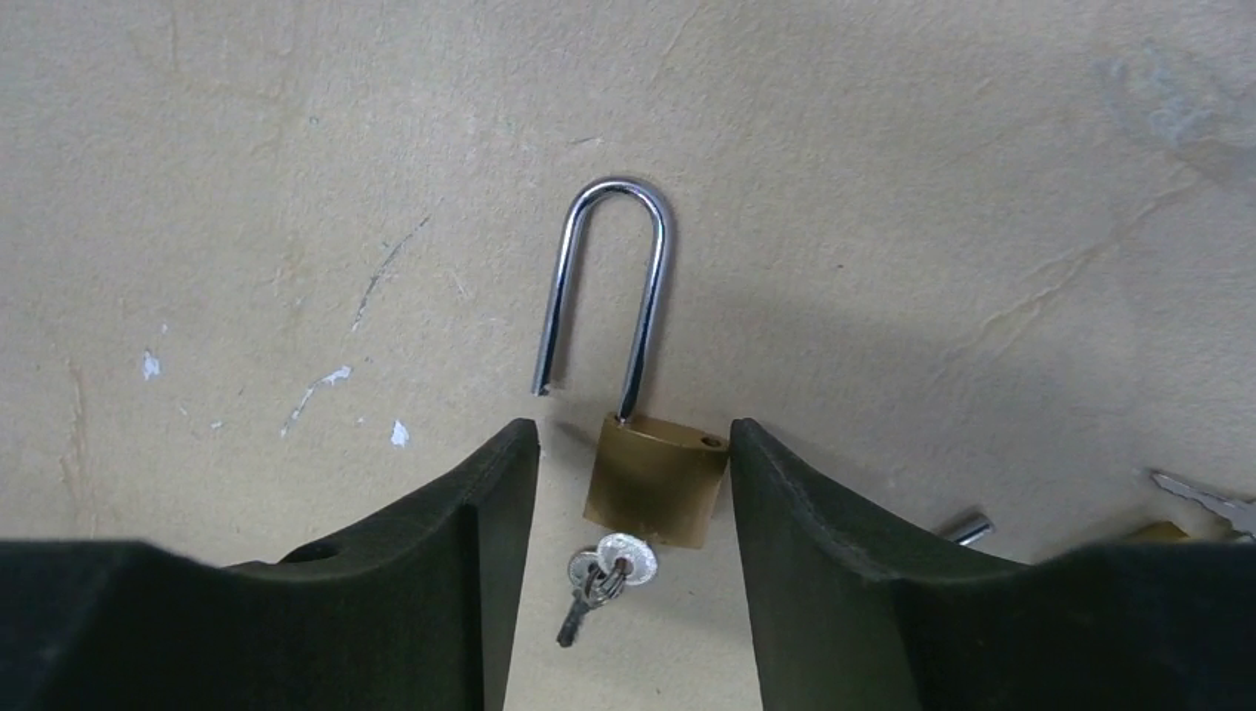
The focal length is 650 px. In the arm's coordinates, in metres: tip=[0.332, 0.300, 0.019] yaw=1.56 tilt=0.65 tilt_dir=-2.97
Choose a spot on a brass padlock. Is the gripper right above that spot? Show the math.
Brass padlock: at (661, 462)
Spot straight below the gripper: (633, 431)
Offset right in the picture ≈ 0.007 m
Offset up in the picture ≈ -0.006 m
Picture right, in the arm's axes = (cos(yaw), sin(yaw)) = (cos(1.56), sin(1.56)) = (0.011, 1.000)
Picture up, in the arm's axes = (-sin(yaw), cos(yaw)) = (-1.000, 0.011)
Move = offset right × picture right + offset up × picture up = 0.007 × (0.011, 1.000) + (-0.006) × (-1.000, 0.011) = (0.006, 0.007) m
New position = tip + move = (0.332, 0.300) + (0.006, 0.007) = (0.338, 0.307) m
Length of the move = √(0.006² + 0.007²) = 0.009 m
Lined up (within 0.02 m)? 0.009 < 0.02, so yes
